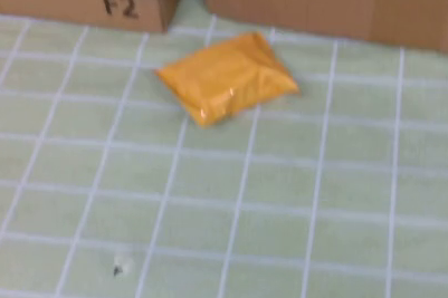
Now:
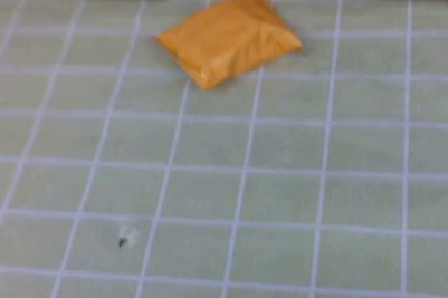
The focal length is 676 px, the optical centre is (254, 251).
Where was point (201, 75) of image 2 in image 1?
[200, 113]
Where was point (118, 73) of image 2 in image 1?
[119, 103]
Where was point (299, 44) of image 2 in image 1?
[295, 86]
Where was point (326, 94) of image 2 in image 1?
[319, 135]
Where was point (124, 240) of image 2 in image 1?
[119, 268]
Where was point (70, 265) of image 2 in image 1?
[66, 290]
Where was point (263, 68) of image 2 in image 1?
[259, 108]
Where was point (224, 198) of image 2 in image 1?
[217, 231]
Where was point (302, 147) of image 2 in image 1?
[294, 186]
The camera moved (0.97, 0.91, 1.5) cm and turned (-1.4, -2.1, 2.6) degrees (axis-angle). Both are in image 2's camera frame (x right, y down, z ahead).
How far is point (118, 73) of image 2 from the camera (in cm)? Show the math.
Match in image 1: (119, 103)
Lens distortion: small
Corrected for the turn = (119, 103) rotated by (1.4, 2.1, -2.6) degrees = (137, 92)
Shift in x = 137 - 118 = 19 px
Pixels from centre = 137 - 254 = -117 px
Depth = (focal length * move right - pixels from centre * move ahead) / shift = (676 * 0.97 - (-117) * 1.5) / 19 = (655.72 - (-175.5)) / 19 = 831.22 / 19 = 43.7 cm
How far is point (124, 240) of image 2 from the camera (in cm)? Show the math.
Match in image 1: (119, 268)
Lens distortion: small
Corrected for the turn = (119, 268) rotated by (1.4, 2.1, -2.6) degrees = (145, 257)
Shift in x = 145 - 124 = 21 px
Pixels from centre = 145 - 254 = -109 px
Depth = (focal length * move right - pixels from centre * move ahead) / shift = (676 * 0.97 - (-109) * 1.5) / 21 = (655.72 - (-163.5)) / 21 = 819.22 / 21 = 39.0 cm
